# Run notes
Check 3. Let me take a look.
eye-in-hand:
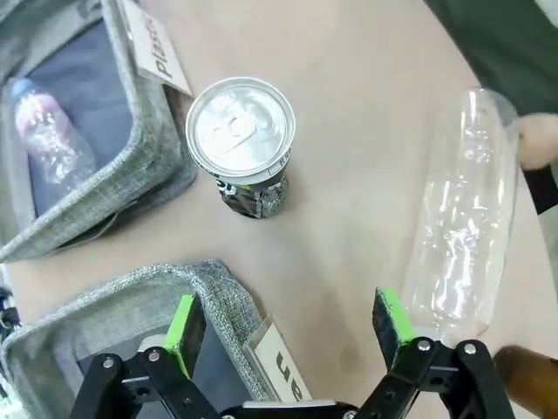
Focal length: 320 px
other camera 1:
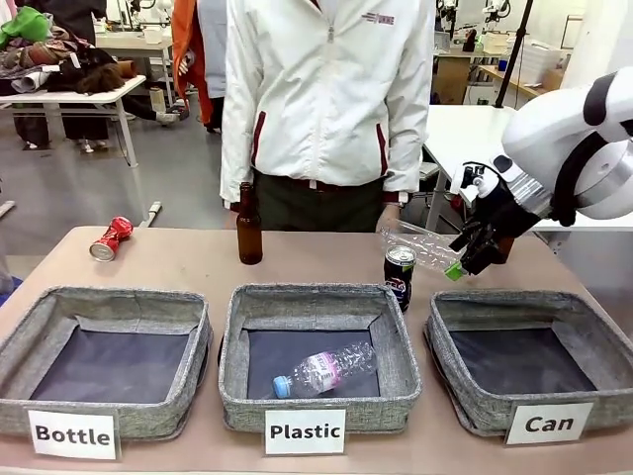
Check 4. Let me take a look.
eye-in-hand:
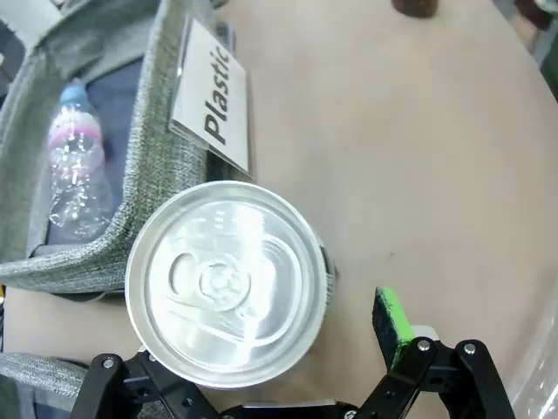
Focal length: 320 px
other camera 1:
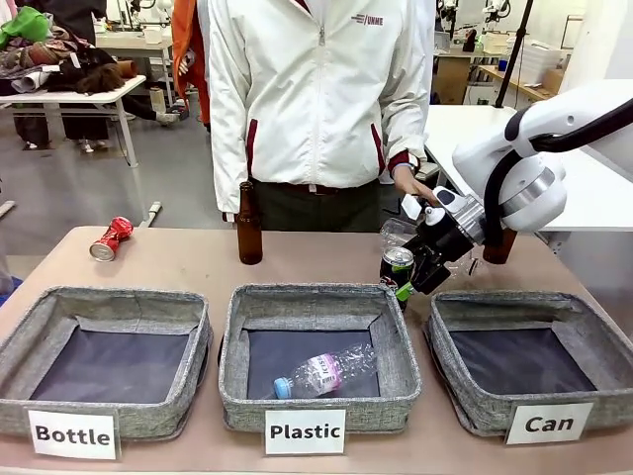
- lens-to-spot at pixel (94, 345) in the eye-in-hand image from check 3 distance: 25.3 cm
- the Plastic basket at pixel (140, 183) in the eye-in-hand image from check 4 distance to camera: 13.3 cm
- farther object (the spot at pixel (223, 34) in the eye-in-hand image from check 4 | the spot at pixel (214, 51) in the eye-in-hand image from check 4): the spot at pixel (223, 34) in the eye-in-hand image from check 4
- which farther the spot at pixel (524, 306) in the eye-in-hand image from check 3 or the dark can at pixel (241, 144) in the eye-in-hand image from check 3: the spot at pixel (524, 306) in the eye-in-hand image from check 3
